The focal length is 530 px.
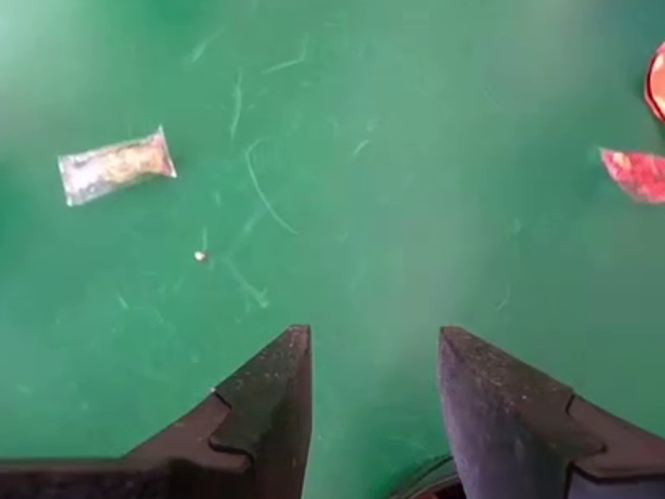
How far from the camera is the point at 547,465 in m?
0.063

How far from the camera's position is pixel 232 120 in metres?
0.380

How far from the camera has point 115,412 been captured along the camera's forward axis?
34.2 centimetres

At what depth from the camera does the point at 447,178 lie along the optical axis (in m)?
0.373

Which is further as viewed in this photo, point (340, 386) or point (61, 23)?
point (61, 23)

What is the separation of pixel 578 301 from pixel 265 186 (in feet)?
0.746

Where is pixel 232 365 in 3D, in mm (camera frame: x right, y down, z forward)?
(-66, 76, 349)

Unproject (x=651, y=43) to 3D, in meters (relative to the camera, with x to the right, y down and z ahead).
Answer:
(0.235, -0.152, 0.392)

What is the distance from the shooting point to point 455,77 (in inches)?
15.22

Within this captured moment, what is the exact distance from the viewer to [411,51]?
1.280 feet

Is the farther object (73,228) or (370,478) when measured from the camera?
(73,228)

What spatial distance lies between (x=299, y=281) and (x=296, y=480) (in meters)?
0.274

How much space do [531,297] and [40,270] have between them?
1.095 ft

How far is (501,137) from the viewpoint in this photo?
0.379 meters

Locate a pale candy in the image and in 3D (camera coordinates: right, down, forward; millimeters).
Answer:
(115,164), at (-151, -59, 368)

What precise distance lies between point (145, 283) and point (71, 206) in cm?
7.7

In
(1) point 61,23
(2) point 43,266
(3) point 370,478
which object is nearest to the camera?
(3) point 370,478

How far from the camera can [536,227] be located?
367 millimetres
